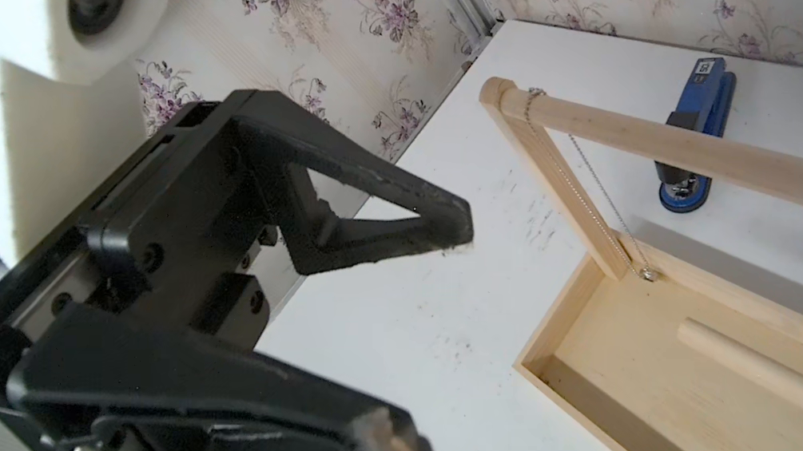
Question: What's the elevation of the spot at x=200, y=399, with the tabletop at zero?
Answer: 410mm.

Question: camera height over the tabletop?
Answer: 478mm.

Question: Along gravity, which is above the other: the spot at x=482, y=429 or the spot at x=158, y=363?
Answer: The spot at x=158, y=363.

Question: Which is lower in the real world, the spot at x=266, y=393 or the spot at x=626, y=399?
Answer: The spot at x=626, y=399.

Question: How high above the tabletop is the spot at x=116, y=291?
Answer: 416mm.

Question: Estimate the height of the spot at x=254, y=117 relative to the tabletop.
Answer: 410mm.

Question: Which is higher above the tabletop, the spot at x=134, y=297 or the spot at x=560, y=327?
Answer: The spot at x=134, y=297.

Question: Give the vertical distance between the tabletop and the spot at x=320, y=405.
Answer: 394mm.

